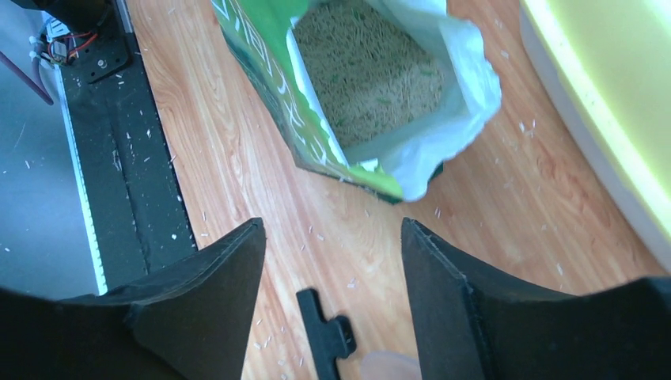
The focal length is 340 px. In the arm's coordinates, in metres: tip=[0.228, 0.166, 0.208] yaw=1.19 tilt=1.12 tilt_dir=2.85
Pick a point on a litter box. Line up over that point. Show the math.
Litter box: pixel (597, 41)
Where the gripper would land: (361, 251)
Offset right in the picture ≈ 0.174 m
Offset up in the picture ≈ 0.132 m
Picture right, in the arm's axes = (cos(yaw), sin(yaw)) = (cos(1.19), sin(1.19)) = (0.372, 0.928)
Picture up, in the arm's axes = (-sin(yaw), cos(yaw)) = (-0.928, 0.372)
Move = offset right × picture right + offset up × picture up = 0.174 × (0.372, 0.928) + 0.132 × (-0.928, 0.372) = (-0.058, 0.211) m
Target = tip + move = (0.228, 0.166) + (-0.058, 0.211) = (0.170, 0.377) m
Distance to move = √((-0.058)² + 0.211²) = 0.219 m
Lined up to begin with (within 0.02 m)? 0.219 ≥ 0.02, so no
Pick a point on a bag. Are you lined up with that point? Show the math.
Bag: pixel (380, 85)
Where the gripper would land: (361, 251)
Offset right in the picture ≈ 0.027 m
Offset up in the picture ≈ 0.146 m
Picture right, in the arm's axes = (cos(yaw), sin(yaw)) = (cos(1.19), sin(1.19)) = (0.372, 0.928)
Picture up, in the arm's axes = (-sin(yaw), cos(yaw)) = (-0.928, 0.372)
Move = offset right × picture right + offset up × picture up = 0.027 × (0.372, 0.928) + 0.146 × (-0.928, 0.372) = (-0.125, 0.079) m
Target = tip + move = (0.228, 0.166) + (-0.125, 0.079) = (0.103, 0.245) m
Distance to move = √((-0.125)² + 0.079²) = 0.148 m
Lined up (within 0.02 m)? 0.148 ≥ 0.02, so no
